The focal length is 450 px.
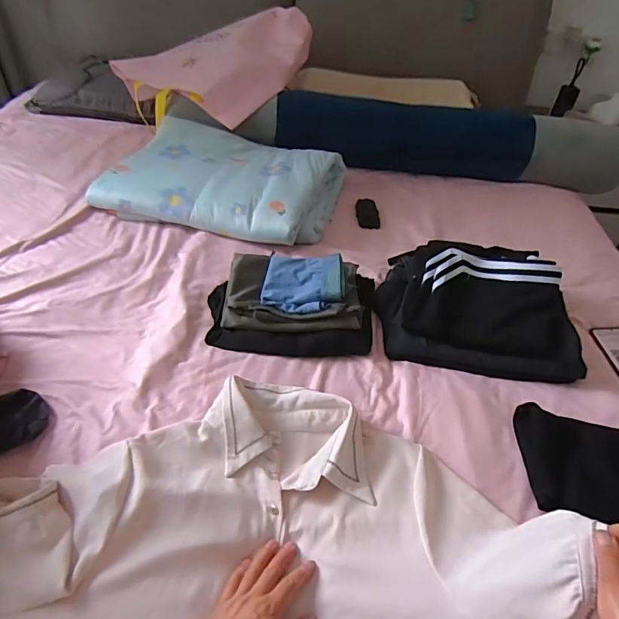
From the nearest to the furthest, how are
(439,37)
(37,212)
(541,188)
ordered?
(37,212) → (541,188) → (439,37)

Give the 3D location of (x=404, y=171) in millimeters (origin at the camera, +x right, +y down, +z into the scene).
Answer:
(274, -401, 1309)

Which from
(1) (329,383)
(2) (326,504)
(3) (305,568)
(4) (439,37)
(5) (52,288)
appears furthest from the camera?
(4) (439,37)

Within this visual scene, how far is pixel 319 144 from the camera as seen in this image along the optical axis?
125.9 cm

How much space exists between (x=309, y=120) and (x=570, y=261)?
2.446 ft

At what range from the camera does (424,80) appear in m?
1.648

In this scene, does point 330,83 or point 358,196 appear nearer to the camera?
point 358,196

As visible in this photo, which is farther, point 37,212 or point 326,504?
point 37,212

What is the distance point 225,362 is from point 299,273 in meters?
0.209

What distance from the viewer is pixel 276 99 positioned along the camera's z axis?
121.8cm

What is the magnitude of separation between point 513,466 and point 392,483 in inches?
6.96

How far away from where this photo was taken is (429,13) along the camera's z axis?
5.046 feet

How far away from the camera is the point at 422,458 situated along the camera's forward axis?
601mm

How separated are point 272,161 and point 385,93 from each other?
0.743m

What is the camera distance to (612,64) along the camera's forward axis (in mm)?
1767

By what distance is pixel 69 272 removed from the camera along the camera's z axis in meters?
0.877

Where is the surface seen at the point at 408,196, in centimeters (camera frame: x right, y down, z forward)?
(26.4, -30.2, 120.3)

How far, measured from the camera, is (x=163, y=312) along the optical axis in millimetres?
794

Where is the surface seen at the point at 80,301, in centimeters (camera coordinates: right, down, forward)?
(-40.9, -1.4, 80.6)

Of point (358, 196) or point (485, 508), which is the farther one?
point (358, 196)

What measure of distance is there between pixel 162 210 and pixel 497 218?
799 millimetres

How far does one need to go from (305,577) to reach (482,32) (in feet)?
5.676

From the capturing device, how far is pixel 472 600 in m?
0.458
